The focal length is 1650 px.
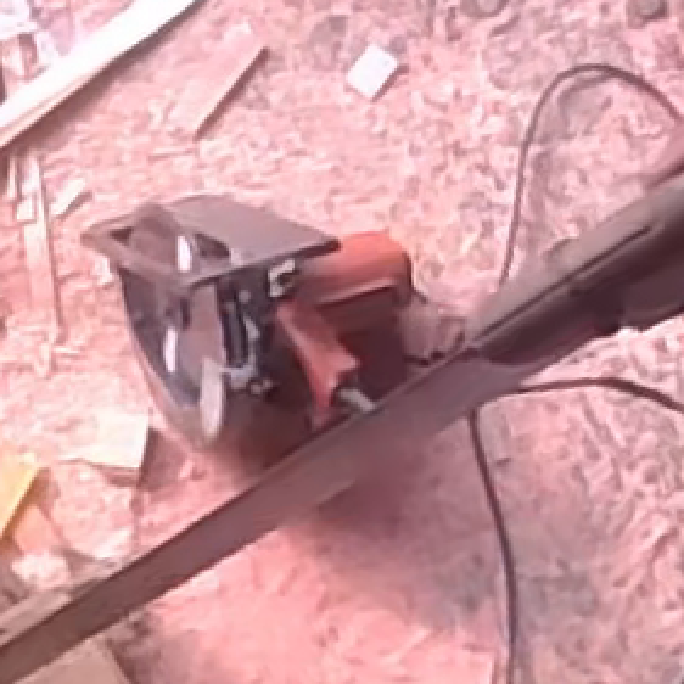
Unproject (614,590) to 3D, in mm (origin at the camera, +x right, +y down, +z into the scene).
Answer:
(223, 202, 1353)

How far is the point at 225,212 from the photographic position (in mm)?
1356

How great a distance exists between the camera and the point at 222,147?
4.775 feet

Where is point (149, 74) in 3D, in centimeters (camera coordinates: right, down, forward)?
(-17.1, -23.9, 146.9)

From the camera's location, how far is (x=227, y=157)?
1453 mm

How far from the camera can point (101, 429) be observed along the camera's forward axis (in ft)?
4.56

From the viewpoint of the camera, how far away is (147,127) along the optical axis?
1.46 metres

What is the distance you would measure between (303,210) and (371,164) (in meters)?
0.07

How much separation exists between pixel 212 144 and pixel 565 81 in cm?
32.1

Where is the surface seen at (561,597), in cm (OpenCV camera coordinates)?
(17.9, 20.7, 135.2)

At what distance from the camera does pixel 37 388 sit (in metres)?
1.40

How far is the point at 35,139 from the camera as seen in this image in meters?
1.45

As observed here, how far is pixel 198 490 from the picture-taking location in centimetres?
137.5

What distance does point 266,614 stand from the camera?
1337mm

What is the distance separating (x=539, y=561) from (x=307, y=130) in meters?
0.42
